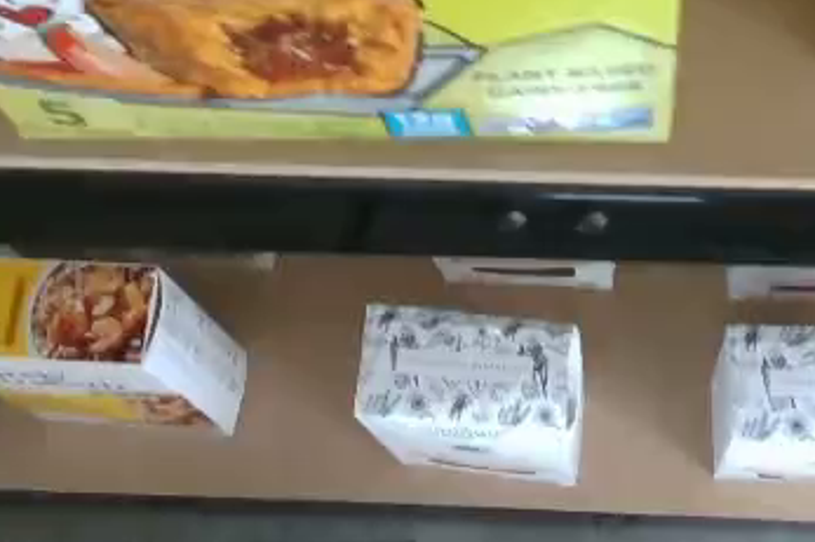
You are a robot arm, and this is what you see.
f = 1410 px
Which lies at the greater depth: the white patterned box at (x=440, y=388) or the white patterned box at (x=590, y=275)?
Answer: white patterned box at (x=590, y=275)
